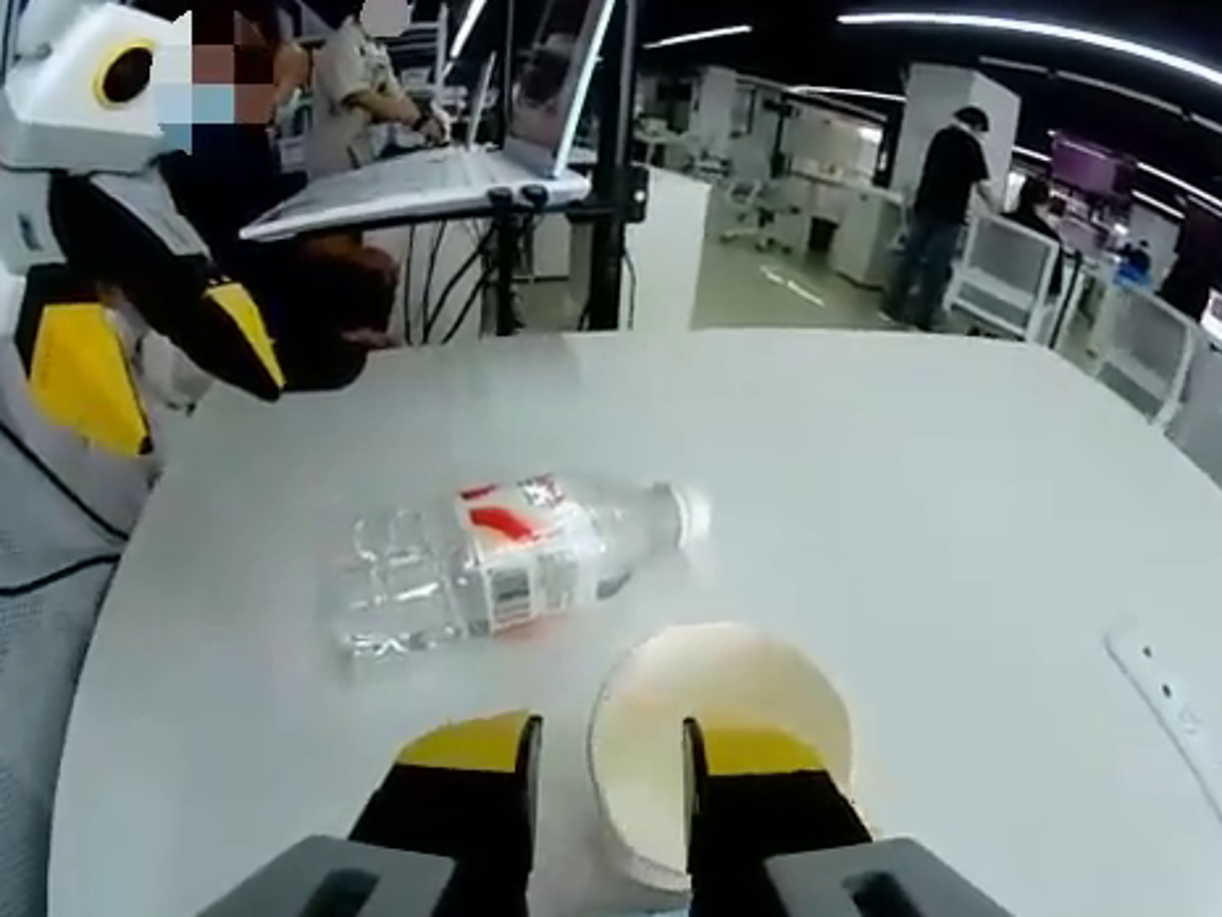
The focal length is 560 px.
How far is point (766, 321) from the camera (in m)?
2.67
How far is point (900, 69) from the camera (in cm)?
374.3
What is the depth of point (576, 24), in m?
0.35
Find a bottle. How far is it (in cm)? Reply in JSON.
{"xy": [482, 560], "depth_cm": 20.5}
